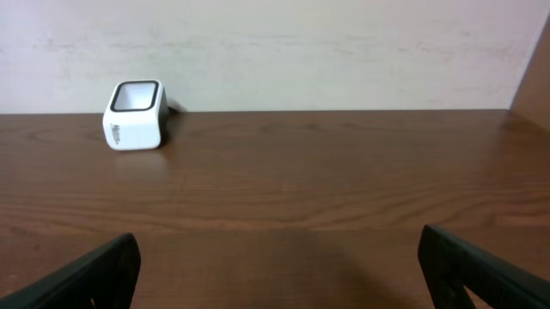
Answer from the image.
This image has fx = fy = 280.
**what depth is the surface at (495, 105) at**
24.6 inches.

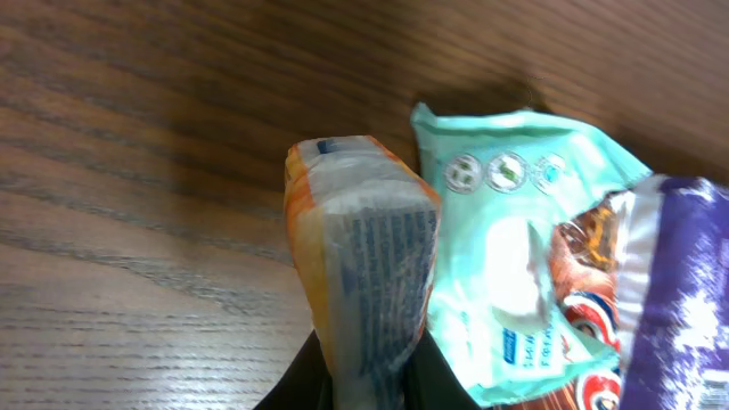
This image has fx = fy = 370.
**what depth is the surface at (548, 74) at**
6.8 inches.

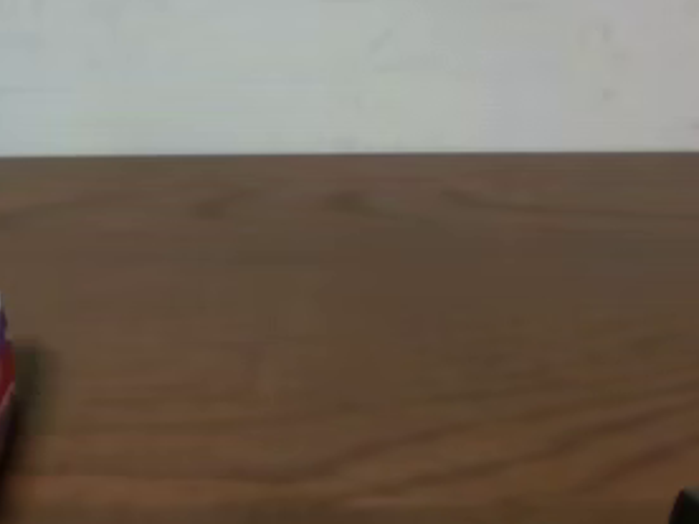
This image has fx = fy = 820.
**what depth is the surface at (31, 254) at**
18.3 inches.

